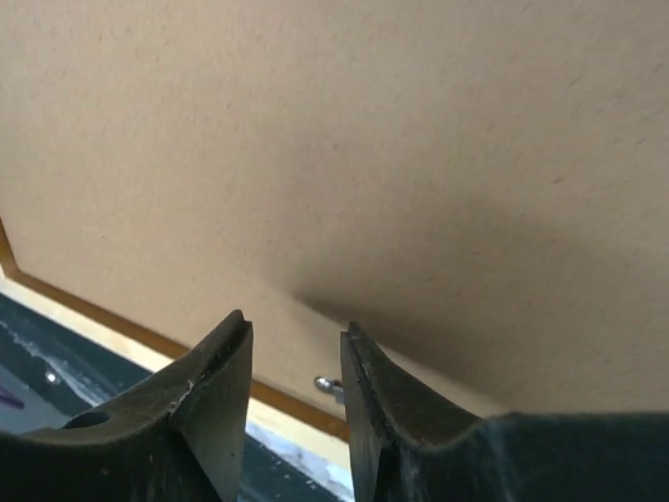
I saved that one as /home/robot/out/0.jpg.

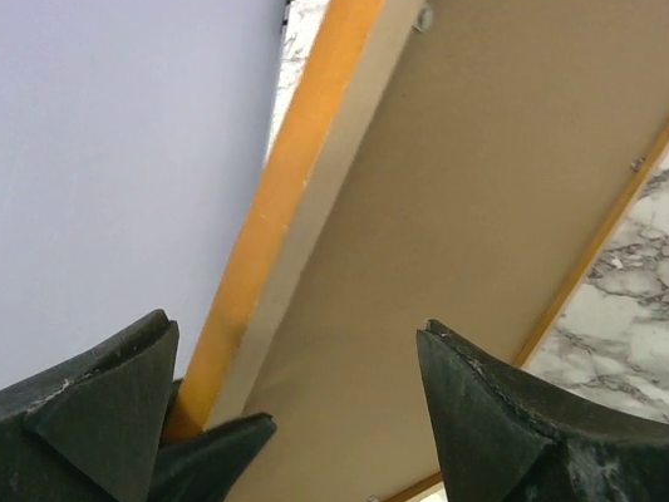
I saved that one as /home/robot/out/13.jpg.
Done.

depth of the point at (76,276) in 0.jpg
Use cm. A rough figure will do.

23

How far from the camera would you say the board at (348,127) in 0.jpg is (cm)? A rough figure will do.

13

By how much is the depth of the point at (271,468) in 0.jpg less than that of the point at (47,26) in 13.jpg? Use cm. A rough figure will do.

30

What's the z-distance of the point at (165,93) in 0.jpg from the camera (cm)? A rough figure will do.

15

